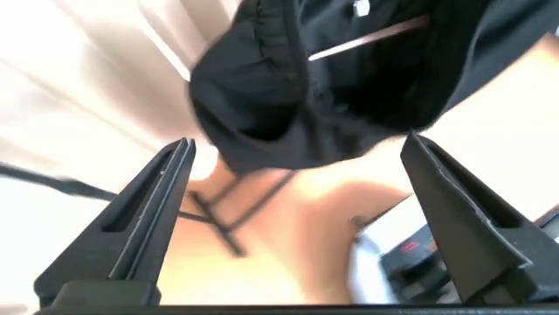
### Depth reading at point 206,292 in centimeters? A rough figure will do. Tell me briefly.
It's roughly 130 cm from the lens.

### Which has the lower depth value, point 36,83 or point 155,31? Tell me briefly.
Point 36,83, it seems.

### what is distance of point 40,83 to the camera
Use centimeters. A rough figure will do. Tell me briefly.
It's about 65 cm away.

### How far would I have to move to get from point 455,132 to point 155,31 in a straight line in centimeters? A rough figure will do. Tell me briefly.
~117 cm

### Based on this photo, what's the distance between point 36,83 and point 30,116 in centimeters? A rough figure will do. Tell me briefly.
9 cm

